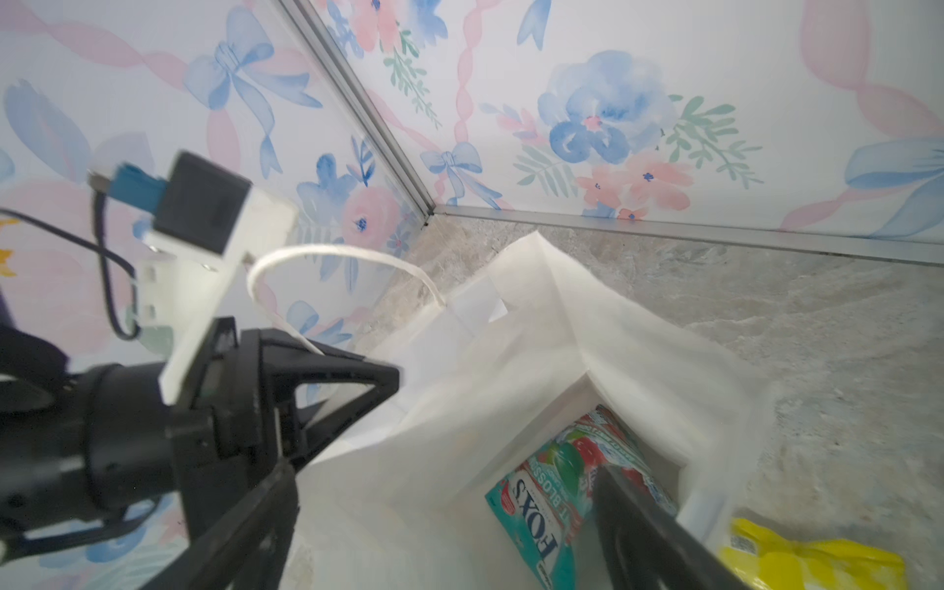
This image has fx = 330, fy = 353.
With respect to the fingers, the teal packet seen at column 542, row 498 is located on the right.
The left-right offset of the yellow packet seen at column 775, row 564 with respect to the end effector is 0.238 m to the right.
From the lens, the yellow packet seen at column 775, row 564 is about 0.238 m away.
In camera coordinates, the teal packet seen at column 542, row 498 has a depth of 0.294 m.
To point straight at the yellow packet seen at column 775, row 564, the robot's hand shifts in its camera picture down.
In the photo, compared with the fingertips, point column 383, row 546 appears lower.
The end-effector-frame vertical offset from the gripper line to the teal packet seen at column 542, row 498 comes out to 0.196 m down.
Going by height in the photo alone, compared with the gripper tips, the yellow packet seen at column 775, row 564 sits lower.
